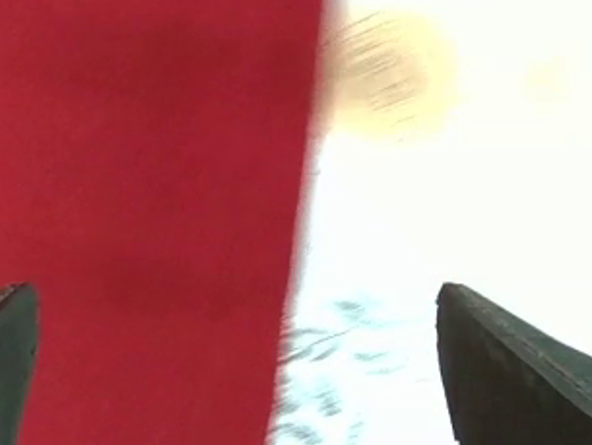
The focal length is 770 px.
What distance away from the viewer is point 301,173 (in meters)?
0.227

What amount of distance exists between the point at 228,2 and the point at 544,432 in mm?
143

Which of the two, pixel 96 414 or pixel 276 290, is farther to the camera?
pixel 96 414

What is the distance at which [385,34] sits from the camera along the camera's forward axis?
0.209 meters

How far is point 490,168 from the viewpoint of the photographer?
0.743 ft

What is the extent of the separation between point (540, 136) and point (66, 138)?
0.453 ft

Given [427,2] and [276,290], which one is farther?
[276,290]

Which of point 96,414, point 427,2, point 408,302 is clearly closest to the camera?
point 427,2

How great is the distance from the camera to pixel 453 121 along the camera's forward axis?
0.220m

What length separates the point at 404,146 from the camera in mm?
225

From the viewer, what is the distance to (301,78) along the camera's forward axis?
212 mm

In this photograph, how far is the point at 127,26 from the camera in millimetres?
207

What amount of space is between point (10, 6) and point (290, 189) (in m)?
0.095

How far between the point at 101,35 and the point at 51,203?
0.058m

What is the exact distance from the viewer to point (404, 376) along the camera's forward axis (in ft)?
0.866

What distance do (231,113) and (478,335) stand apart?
115 millimetres

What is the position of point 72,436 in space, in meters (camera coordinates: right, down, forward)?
(-0.083, 0.080, 0.281)

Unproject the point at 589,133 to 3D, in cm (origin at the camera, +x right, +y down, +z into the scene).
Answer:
(8.2, -2.5, 22.0)

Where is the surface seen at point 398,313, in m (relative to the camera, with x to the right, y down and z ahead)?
(0.033, 0.030, 0.252)

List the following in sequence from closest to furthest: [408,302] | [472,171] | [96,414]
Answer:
1. [472,171]
2. [408,302]
3. [96,414]

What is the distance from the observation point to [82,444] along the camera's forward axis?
28.2 cm

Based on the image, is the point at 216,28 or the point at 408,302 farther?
the point at 408,302

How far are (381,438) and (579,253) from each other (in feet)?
0.315
